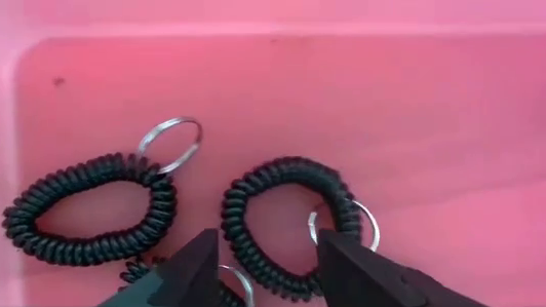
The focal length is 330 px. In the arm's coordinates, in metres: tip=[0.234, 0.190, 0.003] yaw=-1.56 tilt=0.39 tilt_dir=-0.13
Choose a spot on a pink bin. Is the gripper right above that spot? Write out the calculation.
Pink bin: at (404, 90)
Spot straight below the gripper: (264, 239)
Gap right in the image ≈ 0.054 m
Gap up in the image ≈ 0.056 m
Image right, in the arm's axes = (cos(yaw), sin(yaw)) = (cos(-1.56), sin(-1.56)) = (0.011, -1.000)
Image up, in the arm's axes = (-sin(yaw), cos(yaw)) = (1.000, 0.011)
Move = gap right × image right + gap up × image up = 0.054 × (0.011, -1.000) + 0.056 × (1.000, 0.011) = (0.057, -0.053) m
Target = tip + move = (0.234, 0.190) + (0.057, -0.053) = (0.291, 0.137) m
Length of the move = √(0.057² + (-0.053)²) = 0.078 m
Lined up (within 0.02 m)? 0.078 ≥ 0.02, so no
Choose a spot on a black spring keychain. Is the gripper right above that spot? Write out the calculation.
Black spring keychain: at (115, 245)
Spot straight below the gripper: (264, 239)
Gap right in the image ≈ -0.054 m
Gap up in the image ≈ -0.001 m
Image right, in the arm's axes = (cos(yaw), sin(yaw)) = (cos(-1.56), sin(-1.56)) = (0.011, -1.000)
Image up, in the arm's axes = (-sin(yaw), cos(yaw)) = (1.000, 0.011)
Move = gap right × image right + gap up × image up = -0.054 × (0.011, -1.000) + (-0.001) × (1.000, 0.011) = (-0.002, 0.054) m
Target = tip + move = (0.234, 0.190) + (-0.002, 0.054) = (0.232, 0.244) m
Length of the move = √((-0.002)² + 0.054²) = 0.054 m
Lined up (within 0.02 m)? 0.054 ≥ 0.02, so no
